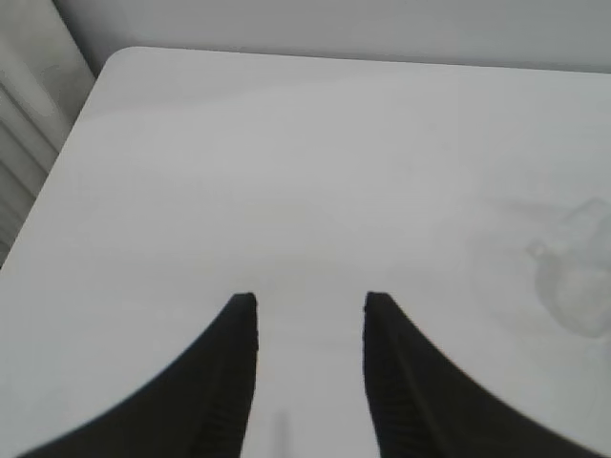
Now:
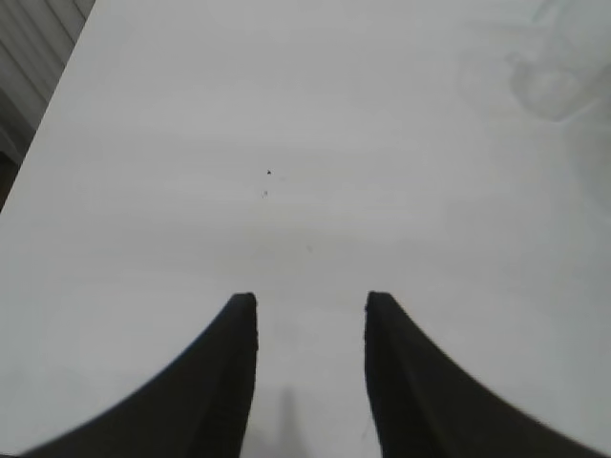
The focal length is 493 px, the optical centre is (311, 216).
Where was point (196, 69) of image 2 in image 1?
[160, 264]
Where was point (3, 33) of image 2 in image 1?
out of view
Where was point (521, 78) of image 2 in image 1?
[548, 280]
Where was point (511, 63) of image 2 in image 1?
[534, 258]
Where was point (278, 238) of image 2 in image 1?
out of view
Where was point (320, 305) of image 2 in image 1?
out of view
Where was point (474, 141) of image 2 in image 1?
[500, 373]
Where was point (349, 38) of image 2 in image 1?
[342, 223]
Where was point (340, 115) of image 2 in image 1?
[332, 331]
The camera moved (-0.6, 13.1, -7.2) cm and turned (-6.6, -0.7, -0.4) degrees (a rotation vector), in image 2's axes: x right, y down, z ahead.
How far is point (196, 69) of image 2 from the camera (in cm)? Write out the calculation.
Match in image 1: (160, 264)
Lens distortion: small
Without the rotation = (160, 264) rotated by (6.6, 0.7, 0.4) degrees = (167, 206)
Disparity in y = 206 - 69 = 137 px
Pixels from centre = 206 - 216 = -10 px
Depth = (focal length × move down - pixels from centre × move ahead) / disparity = (493 × 13.1 - (-10) × (-7.2)) / 137 = (6458.3 - 72) / 137 = 6386.3 / 137 = 46.6 cm
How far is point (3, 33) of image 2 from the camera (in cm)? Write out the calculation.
Match in image 1: out of view, so can't triangulate
Depth by eye ≈ 50.0 cm
